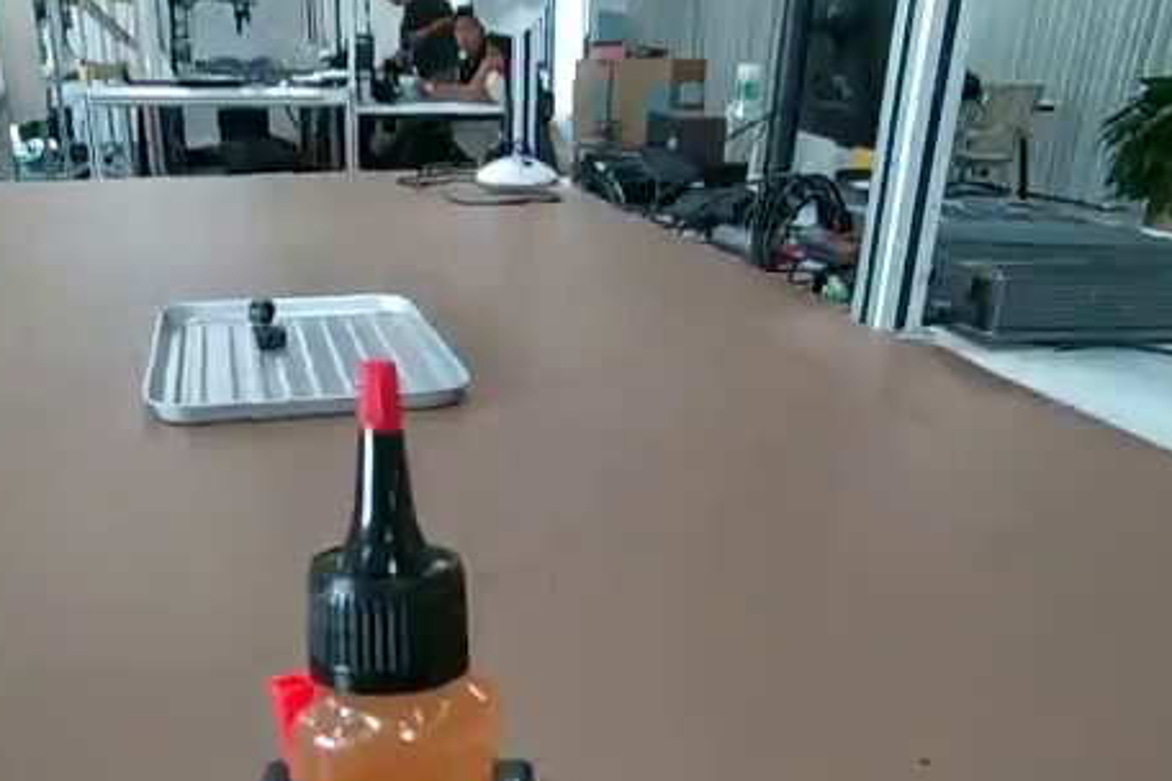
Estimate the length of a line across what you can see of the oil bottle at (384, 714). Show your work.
Real size ~ 2.7 cm
Endpoints: (286, 723), (494, 706)
Apparent size = sqrt((494 - 286)**2 + (723 - 706)**2) = 209 px
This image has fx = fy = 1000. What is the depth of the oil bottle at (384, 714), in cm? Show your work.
Distance = focal length * real size / apparent size = 1000 * 2.7 / 209 = 12.9 cm
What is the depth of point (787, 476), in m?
0.520
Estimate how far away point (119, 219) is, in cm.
129.4
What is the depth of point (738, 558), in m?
0.434
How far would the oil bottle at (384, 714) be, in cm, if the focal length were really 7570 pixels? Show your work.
Distance = focal length * real size / apparent size = 7570 * 2.7 / 209 = 97.8 cm
